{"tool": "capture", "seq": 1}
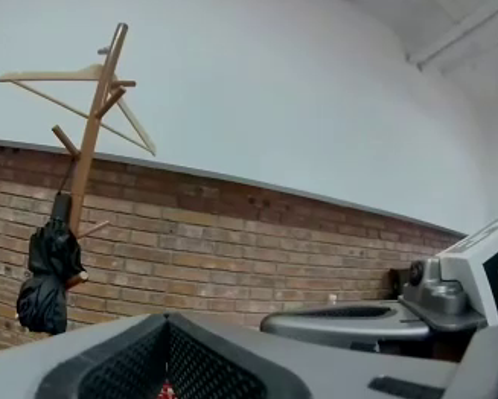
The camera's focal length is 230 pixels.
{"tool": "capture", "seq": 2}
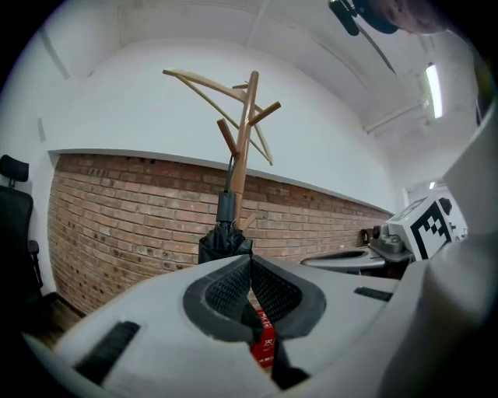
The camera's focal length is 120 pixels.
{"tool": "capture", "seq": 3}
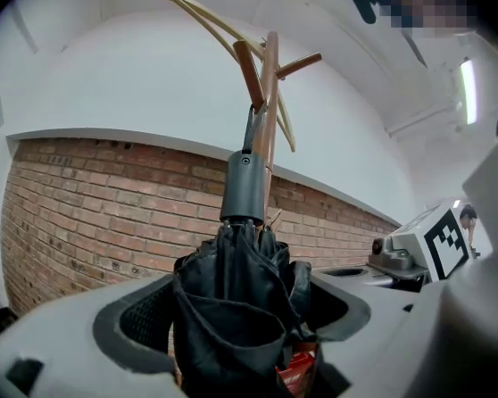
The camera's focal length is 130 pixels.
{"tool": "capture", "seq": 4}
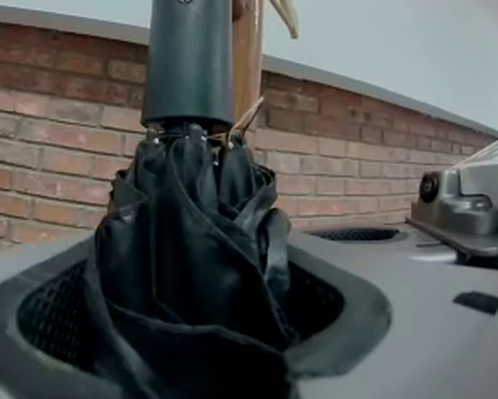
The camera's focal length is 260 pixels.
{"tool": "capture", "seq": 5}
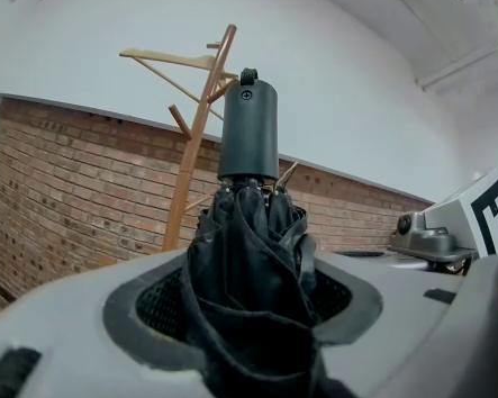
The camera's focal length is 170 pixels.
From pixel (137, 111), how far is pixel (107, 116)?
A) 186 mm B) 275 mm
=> B
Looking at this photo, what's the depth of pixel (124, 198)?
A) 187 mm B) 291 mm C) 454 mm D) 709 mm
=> D
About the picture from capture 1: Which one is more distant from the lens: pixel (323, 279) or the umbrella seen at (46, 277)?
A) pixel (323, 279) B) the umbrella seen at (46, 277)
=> A
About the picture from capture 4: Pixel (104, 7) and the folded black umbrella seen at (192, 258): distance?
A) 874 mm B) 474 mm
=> B
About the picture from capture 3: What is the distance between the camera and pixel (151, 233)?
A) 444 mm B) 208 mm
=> A
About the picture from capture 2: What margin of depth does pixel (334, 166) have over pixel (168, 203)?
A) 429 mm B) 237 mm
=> B
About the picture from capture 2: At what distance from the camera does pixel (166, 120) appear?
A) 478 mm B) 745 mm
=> A
